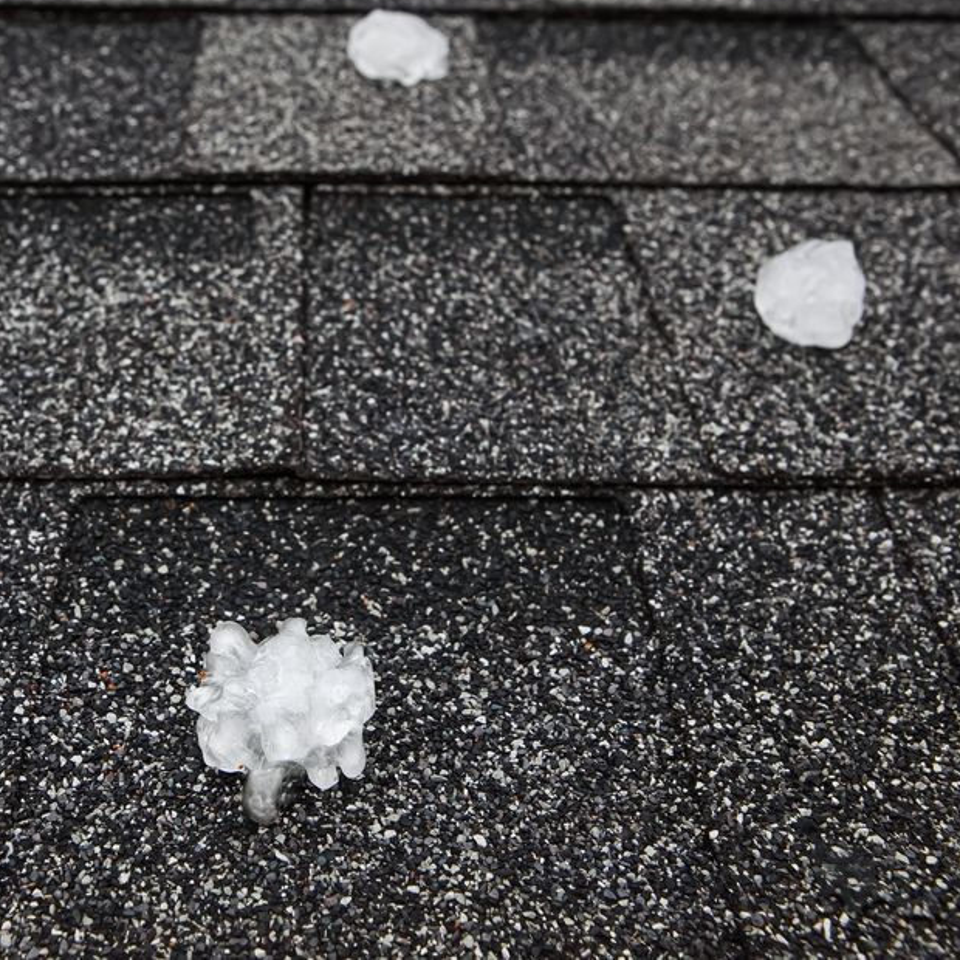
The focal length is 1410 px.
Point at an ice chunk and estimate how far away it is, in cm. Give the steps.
Pixel: (282, 708)
Edges: (186, 697), (369, 717)
Size in pixels = √((369 − 186)² + (717 − 697)²) = 184 px
Actual size ≈ 4.2 cm
Distance = focal length × actual size ÷ size in pixels = 1410 × 4.2 ÷ 184 = 32.2 cm
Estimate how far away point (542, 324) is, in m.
0.41
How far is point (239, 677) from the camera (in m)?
0.33
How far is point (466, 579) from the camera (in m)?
0.35
